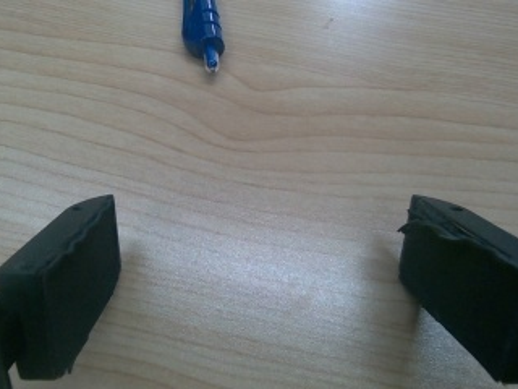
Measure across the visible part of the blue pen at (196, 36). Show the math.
Actual size ~ 1.6 cm
Endpoints: (182, 39), (221, 32)
Apparent size = sqrt((221 - 182)**2 + (39 - 32)**2) = 40 px
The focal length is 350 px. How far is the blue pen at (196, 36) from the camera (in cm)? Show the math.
Depth = focal length * actual size / apparent size = 350 * 1.6 / 40 = 14.0 cm
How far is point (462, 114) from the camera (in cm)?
13.0
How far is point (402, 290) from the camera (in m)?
0.100
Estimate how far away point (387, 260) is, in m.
0.105
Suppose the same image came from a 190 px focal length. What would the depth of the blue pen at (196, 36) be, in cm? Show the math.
Depth = focal length * actual size / apparent size = 190 * 1.6 / 40 = 7.6 cm
